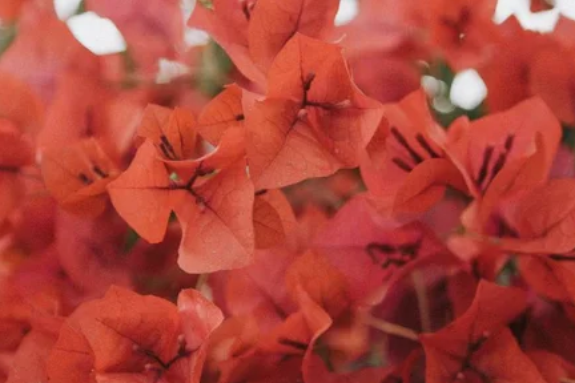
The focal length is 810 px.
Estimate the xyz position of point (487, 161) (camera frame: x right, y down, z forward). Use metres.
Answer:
(0.10, -0.02, 0.41)

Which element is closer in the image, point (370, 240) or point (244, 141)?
point (244, 141)

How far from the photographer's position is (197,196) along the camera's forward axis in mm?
373

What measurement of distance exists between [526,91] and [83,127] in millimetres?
269

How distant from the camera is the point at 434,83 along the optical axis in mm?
633

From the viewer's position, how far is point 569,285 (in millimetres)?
395

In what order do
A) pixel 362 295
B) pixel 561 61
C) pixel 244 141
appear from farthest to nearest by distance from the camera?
pixel 561 61, pixel 362 295, pixel 244 141

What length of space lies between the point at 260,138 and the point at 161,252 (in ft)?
0.46

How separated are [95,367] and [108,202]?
97 millimetres

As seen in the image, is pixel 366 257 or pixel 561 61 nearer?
pixel 366 257

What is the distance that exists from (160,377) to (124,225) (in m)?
0.10

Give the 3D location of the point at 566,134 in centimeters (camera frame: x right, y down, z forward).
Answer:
(21, -4, 60)

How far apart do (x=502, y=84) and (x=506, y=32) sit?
3cm

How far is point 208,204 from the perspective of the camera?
1.19 feet

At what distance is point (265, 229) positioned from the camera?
0.37 meters

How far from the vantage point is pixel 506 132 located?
41 cm

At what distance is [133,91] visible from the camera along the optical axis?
20.9 inches

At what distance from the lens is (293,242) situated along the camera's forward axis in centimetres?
44

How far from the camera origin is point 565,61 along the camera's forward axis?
0.50 meters

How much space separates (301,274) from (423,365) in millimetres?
99

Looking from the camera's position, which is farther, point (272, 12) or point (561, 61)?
point (561, 61)

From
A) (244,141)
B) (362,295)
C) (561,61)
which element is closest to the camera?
(244,141)

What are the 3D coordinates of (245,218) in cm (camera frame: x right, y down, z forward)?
(-2, 1, 34)
